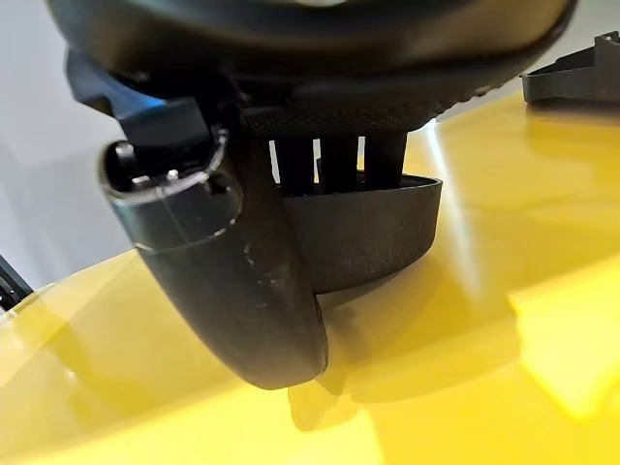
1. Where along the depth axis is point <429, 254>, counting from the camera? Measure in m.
0.136 meters.
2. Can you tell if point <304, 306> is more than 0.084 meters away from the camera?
No.
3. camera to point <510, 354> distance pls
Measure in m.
0.085 meters.
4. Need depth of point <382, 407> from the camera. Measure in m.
0.086 meters.
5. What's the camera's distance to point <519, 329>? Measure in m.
0.090 meters.
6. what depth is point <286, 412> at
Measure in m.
0.096 meters.
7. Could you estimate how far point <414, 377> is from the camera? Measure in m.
0.090 meters.
